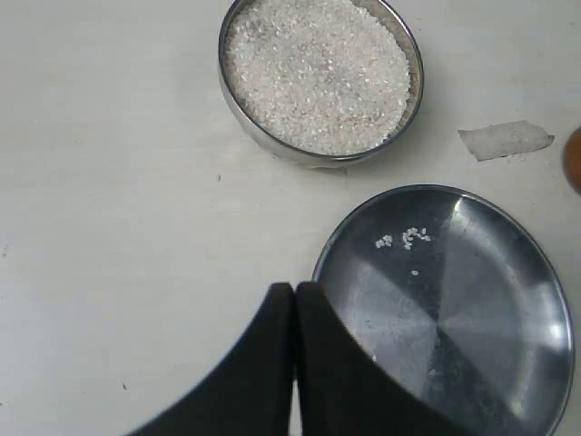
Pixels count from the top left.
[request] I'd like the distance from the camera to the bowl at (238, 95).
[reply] 27.3 cm
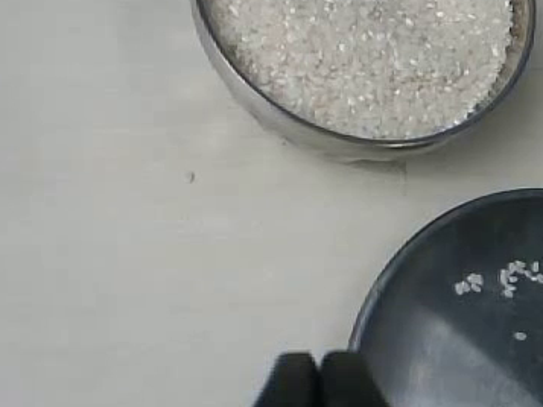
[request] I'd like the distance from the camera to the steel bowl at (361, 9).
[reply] 29.3 cm
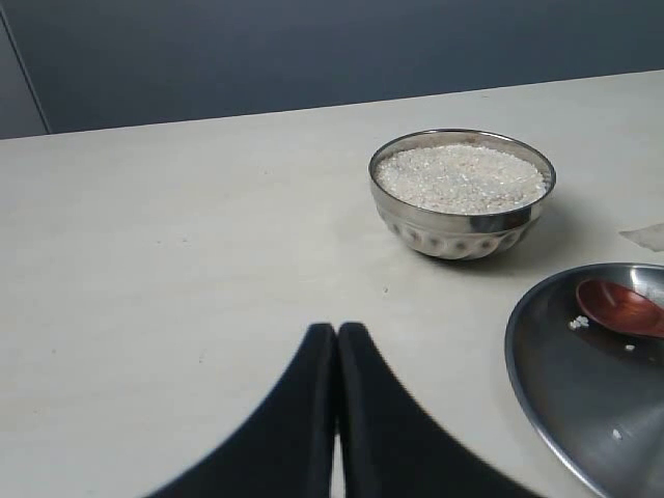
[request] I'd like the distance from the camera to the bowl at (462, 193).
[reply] 37.3 cm
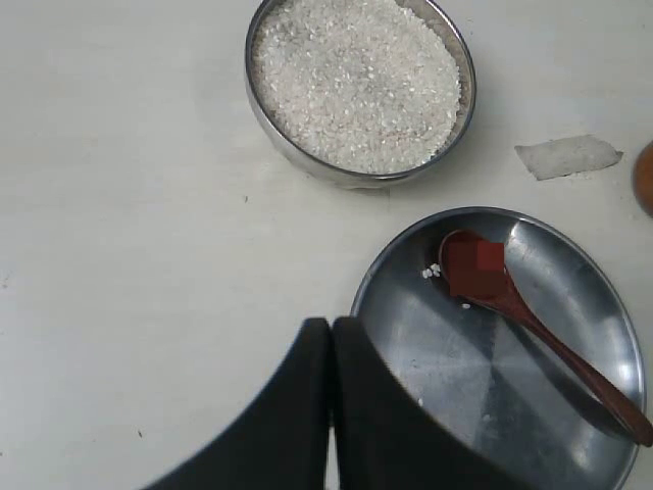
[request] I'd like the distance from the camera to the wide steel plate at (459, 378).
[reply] 31.7 cm
